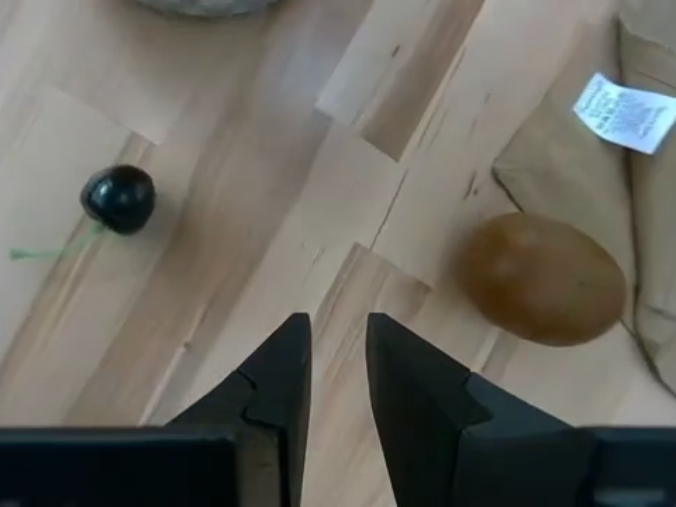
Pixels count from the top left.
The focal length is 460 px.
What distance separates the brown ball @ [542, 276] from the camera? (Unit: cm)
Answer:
I'd estimate 18 centimeters.
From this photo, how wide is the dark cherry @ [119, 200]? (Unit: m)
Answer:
About 0.02 meters.
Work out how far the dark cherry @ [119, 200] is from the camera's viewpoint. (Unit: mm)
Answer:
I'd estimate 156 millimeters.
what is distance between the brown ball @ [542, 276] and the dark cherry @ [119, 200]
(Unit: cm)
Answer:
Just about 16 centimeters.
